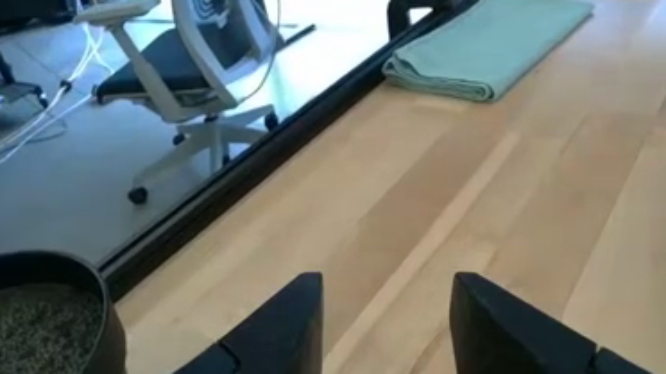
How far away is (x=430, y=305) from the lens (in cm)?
31.4

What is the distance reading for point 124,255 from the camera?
0.380 metres

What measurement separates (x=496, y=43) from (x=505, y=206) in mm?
246

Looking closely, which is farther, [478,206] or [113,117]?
[113,117]

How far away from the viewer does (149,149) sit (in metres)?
2.552

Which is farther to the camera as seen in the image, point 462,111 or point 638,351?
point 462,111

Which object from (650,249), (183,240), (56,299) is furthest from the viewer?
(183,240)

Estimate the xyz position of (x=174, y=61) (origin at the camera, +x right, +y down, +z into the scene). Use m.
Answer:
(-0.506, -0.399, 1.861)

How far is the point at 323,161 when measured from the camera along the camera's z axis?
0.463 m

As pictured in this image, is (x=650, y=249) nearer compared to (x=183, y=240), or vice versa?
(x=650, y=249)

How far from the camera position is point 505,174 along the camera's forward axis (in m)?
0.404

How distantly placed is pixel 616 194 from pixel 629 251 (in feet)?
0.185

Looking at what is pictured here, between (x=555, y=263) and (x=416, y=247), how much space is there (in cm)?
8.1

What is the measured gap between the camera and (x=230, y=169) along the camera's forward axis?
45.1 centimetres

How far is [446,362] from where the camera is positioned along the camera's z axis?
0.922 ft

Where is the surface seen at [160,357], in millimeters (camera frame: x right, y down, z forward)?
(-95, 94, 318)

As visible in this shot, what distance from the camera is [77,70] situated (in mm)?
3549

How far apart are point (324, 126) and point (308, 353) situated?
1.428ft

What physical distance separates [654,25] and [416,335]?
1.467 feet

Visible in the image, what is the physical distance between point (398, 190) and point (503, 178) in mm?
73

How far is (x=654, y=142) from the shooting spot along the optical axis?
0.406 metres

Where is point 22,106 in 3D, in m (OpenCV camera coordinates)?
(-1.767, -0.457, 3.305)

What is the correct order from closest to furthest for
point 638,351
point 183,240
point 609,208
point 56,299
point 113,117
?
point 56,299, point 638,351, point 609,208, point 183,240, point 113,117
